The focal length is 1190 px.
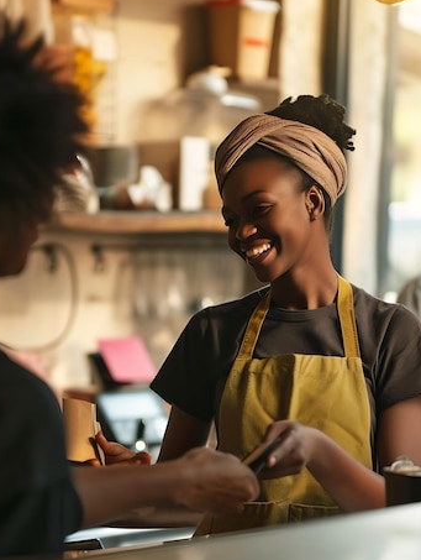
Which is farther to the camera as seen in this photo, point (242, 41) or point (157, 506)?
point (242, 41)

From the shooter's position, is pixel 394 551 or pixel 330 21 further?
pixel 330 21

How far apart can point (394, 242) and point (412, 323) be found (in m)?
2.60

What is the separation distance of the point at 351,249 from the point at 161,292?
69 cm

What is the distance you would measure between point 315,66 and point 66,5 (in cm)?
97

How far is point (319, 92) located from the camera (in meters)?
4.17

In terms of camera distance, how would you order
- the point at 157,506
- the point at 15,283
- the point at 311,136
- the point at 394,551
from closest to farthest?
the point at 394,551 < the point at 157,506 < the point at 311,136 < the point at 15,283

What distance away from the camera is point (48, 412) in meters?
1.00

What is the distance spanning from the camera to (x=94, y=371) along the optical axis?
359 cm

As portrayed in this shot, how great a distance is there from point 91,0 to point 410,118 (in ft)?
4.34

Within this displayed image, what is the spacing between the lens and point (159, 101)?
395 centimetres

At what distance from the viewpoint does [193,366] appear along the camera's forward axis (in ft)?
5.99

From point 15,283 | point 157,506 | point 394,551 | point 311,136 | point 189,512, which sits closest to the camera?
point 394,551

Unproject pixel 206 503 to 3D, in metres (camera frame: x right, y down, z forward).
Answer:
(0.00, 0.22, 1.17)

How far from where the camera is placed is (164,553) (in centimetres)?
96

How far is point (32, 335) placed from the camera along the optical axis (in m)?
3.70

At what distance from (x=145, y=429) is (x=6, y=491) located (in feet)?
7.43

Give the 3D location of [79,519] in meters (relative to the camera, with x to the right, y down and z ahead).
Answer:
(-0.12, 0.21, 1.06)

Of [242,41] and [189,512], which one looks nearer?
[189,512]

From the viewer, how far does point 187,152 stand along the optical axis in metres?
3.79

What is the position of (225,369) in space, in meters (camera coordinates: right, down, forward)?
(0.02, 0.13, 1.79)

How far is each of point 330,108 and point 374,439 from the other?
50cm

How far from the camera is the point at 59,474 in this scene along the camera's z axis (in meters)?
1.01
